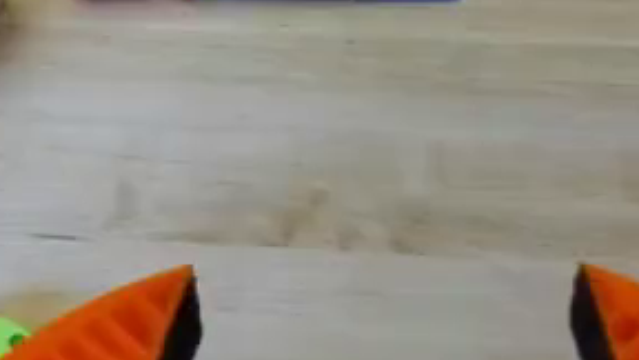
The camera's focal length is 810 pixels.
Measured in 3D, the distance from point (413, 241) to point (191, 225) is 14.4 cm.
The distance from point (416, 41) to point (402, 36) is 1.1 cm.
As for point (396, 78) and point (413, 241), the farther away is point (396, 78).
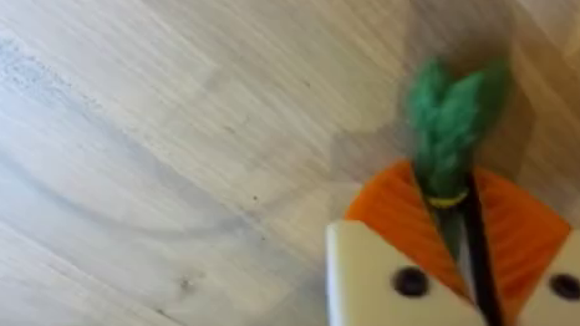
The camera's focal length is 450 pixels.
Measured in 3D, the distance from point (225, 71) to point (118, 270) is 11.9 cm.
The distance from point (444, 52) to point (106, 133) is 14.2 cm.
As for point (380, 59) and point (118, 270), the farther away is point (118, 270).
